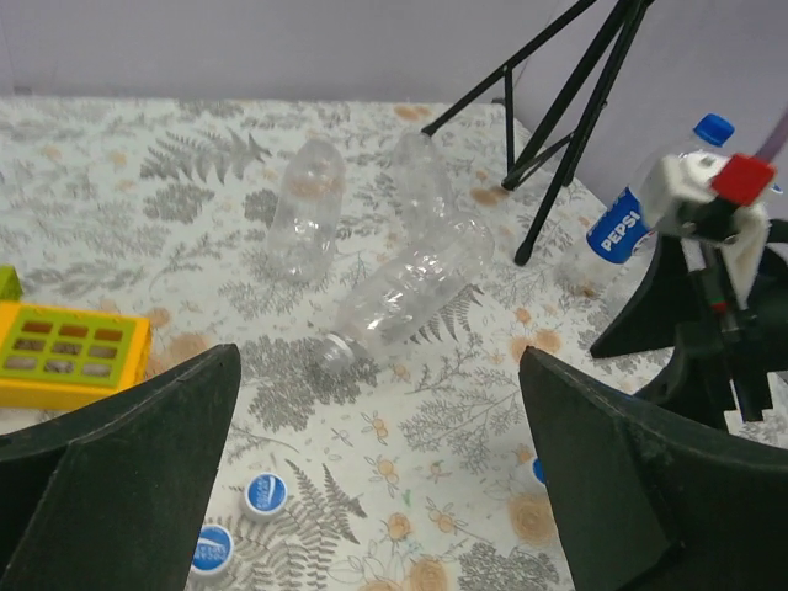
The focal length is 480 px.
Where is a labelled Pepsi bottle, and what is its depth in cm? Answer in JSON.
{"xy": [592, 264], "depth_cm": 57.3}
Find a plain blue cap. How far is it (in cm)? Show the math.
Pixel: (712, 128)
Opposite edges: (701, 119), (727, 139)
Size in pixels = √((727 - 701)² + (139 - 119)²) = 33 px
Real size ≈ 3.1 cm
Depth = focal length × real size / size in pixels = 480 × 3.1 / 33 = 45.1 cm
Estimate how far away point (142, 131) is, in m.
0.533
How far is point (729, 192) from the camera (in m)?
0.223
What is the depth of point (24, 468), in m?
0.061
